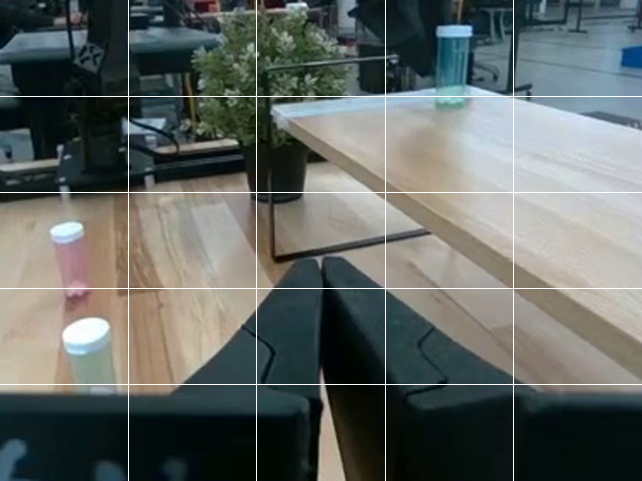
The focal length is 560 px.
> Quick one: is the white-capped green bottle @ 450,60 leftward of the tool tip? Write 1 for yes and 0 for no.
0
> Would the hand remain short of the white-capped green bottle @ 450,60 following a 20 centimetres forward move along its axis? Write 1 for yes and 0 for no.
1
